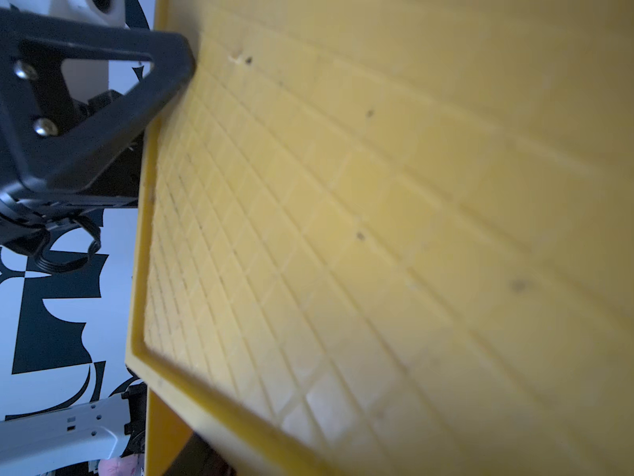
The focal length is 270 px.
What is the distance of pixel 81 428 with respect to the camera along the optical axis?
0.33 m

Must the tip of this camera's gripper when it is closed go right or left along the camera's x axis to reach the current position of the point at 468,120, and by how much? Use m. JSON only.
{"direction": "right", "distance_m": 0.026}

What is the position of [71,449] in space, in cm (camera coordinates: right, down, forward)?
(-31.9, 25.7, 32.3)

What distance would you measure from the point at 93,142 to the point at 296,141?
8.9 cm

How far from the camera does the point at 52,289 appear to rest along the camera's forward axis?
0.52 metres

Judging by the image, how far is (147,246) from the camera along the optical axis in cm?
11.2

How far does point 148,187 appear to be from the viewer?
4.40 inches

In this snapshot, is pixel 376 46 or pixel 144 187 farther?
pixel 144 187

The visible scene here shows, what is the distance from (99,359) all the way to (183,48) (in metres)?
0.79

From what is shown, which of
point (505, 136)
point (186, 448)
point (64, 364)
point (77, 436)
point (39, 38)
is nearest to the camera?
point (505, 136)

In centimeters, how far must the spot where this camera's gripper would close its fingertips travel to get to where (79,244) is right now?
64.6

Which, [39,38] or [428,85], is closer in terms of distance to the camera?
[428,85]

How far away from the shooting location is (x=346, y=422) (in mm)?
51

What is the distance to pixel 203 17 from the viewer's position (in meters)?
0.09

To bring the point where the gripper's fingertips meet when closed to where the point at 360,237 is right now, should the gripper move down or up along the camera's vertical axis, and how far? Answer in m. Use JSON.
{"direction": "up", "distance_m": 0.052}

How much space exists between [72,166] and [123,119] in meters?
0.03

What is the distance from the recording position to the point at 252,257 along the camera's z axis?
0.06 meters

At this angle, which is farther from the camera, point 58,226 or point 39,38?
point 58,226

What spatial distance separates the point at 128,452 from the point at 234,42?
52.3cm

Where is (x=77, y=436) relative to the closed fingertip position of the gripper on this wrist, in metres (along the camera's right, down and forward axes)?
(-0.308, 0.190, 0.231)

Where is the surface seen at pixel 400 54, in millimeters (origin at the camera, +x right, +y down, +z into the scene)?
(13, -27, 42)

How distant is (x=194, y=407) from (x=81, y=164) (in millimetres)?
91

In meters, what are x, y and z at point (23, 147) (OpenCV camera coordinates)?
(-0.106, -0.031, 0.089)

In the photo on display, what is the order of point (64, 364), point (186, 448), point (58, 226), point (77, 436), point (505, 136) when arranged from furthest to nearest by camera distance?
point (64, 364)
point (77, 436)
point (58, 226)
point (186, 448)
point (505, 136)

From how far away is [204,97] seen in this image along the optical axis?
89mm

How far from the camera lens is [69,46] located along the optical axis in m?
0.09

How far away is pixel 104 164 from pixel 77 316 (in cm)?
67.1
